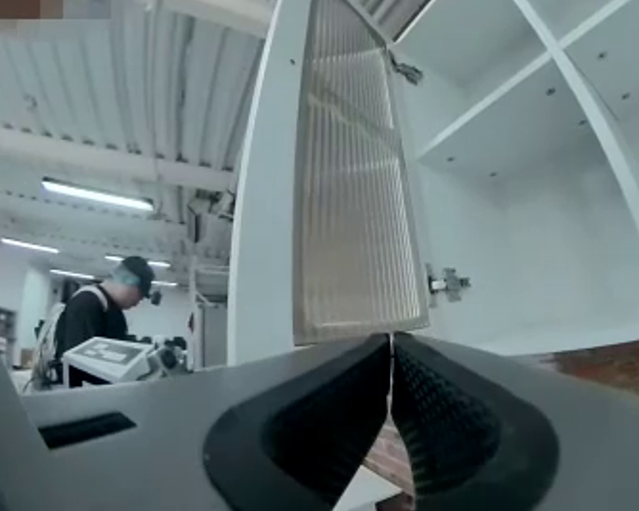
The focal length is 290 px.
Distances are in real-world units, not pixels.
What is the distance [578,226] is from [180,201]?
4.066m

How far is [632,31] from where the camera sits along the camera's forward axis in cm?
13.7

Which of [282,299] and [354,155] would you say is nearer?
[282,299]

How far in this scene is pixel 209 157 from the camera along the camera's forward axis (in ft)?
9.104

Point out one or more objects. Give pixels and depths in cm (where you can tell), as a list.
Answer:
- ribbed panel (358, 180): 33.2 cm
- person (96, 314)

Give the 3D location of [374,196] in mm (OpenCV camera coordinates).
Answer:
(66, -72, 347)

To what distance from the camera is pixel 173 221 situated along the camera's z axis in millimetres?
4215

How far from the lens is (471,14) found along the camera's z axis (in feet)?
1.297

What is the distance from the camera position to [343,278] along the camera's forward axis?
11.23 inches

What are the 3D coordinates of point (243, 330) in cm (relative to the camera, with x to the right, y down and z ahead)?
(-4.9, 4.8, 19.5)

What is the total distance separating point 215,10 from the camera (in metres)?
1.123

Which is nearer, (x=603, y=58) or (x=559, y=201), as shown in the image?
(x=603, y=58)

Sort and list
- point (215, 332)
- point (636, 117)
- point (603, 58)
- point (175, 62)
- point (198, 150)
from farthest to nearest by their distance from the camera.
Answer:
point (198, 150) → point (215, 332) → point (175, 62) → point (636, 117) → point (603, 58)

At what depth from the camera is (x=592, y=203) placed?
1.113 feet

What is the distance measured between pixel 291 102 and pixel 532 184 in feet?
1.541

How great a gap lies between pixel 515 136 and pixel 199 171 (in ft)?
9.988

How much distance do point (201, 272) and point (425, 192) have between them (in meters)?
2.905

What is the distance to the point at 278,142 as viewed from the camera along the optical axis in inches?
9.69
